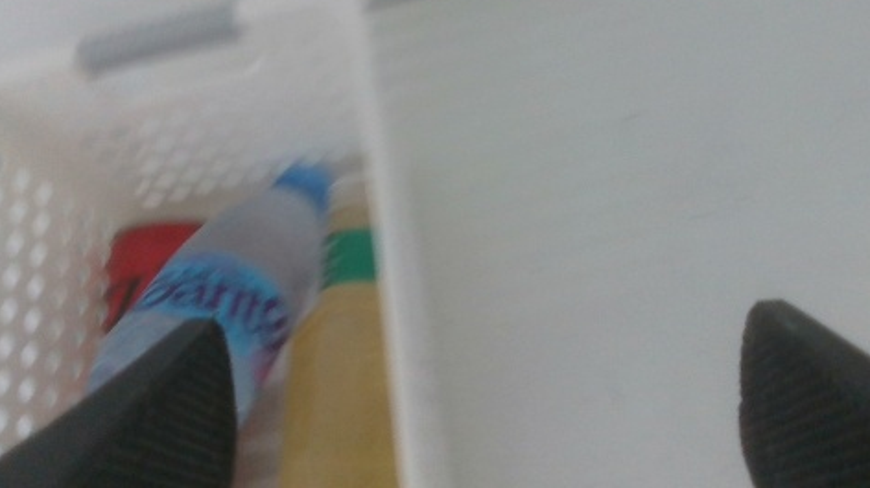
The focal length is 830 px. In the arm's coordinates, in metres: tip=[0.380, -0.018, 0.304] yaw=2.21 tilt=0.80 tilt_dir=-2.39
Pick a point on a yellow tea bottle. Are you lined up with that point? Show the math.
Yellow tea bottle: pixel (340, 376)
Going straight down, the gripper lands at: (554, 484)
Offset right in the image ≈ -0.087 m
Offset up in the image ≈ 0.042 m
Image right, in the arm's axes = (cos(yaw), sin(yaw)) = (cos(2.21), sin(2.21)) = (-0.597, 0.803)
Image up, in the arm's axes = (-sin(yaw), cos(yaw)) = (-0.803, -0.597)
Move = offset right * image right + offset up * image up = -0.087 * (-0.597, 0.803) + 0.042 * (-0.803, -0.597) = (0.018, -0.095) m
New position = tip + move = (0.380, -0.018) + (0.018, -0.095) = (0.398, -0.113) m
Distance to move = sqrt(0.018^2 + (-0.095)^2) = 0.097 m
Lined up (within 0.02 m)? 0.097 >= 0.02, so no
